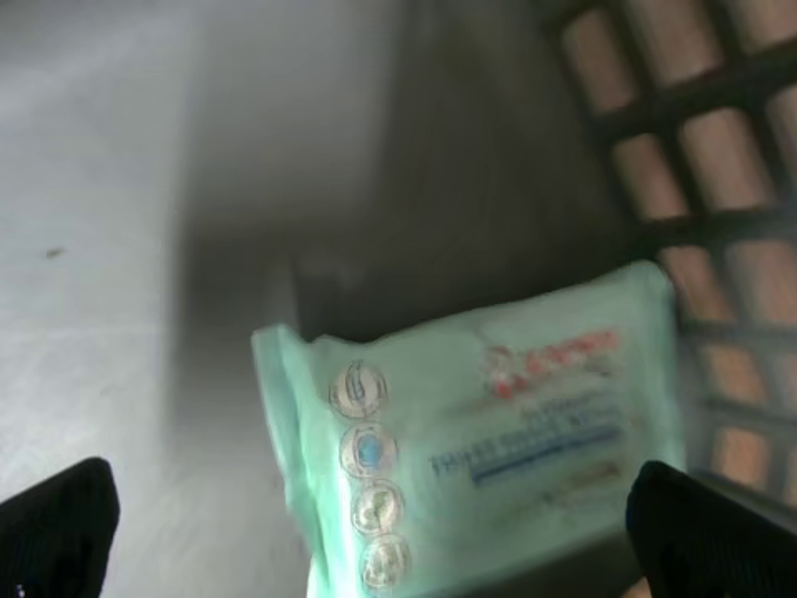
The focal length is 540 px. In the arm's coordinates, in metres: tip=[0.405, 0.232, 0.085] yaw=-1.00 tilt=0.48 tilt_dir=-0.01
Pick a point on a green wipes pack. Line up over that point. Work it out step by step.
Green wipes pack: pixel (467, 431)
Spot straight below the gripper: (322, 428)
Offset right in the picture ~ 0.037 m
Offset up in the picture ~ -0.003 m
Picture right, in the arm's axes = (cos(yaw), sin(yaw)) = (cos(-1.00), sin(-1.00)) = (0.540, -0.841)
Picture up, in the arm's axes = (-sin(yaw), cos(yaw)) = (0.841, 0.540)
Move = offset right * picture right + offset up * picture up = 0.037 * (0.540, -0.841) + (-0.003) * (0.841, 0.540) = (0.017, -0.033) m
New position = tip + move = (0.405, 0.232) + (0.017, -0.033) = (0.422, 0.199) m
Distance to move = sqrt(0.017**2 + (-0.033)**2) = 0.037 m
Lined up to begin with (within 0.02 m)? 0.037 >= 0.02, so no
